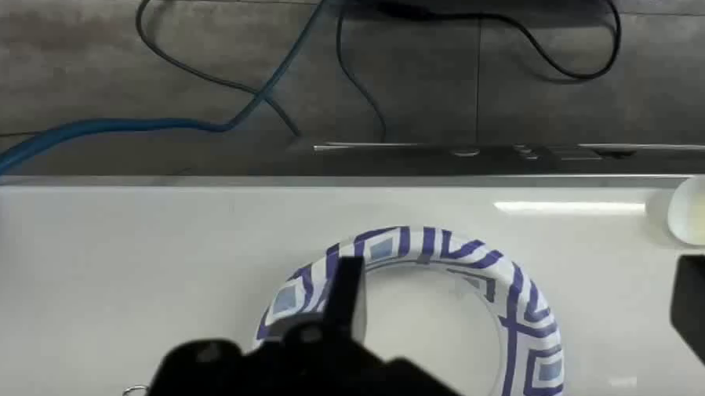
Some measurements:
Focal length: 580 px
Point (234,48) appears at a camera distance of 46.8 in.
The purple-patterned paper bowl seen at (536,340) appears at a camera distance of 10.6 in.
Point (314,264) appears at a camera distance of 10.6 in.
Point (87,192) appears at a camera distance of 11.9 in.
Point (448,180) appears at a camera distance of 11.8 in.
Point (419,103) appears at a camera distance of 46.3 in.
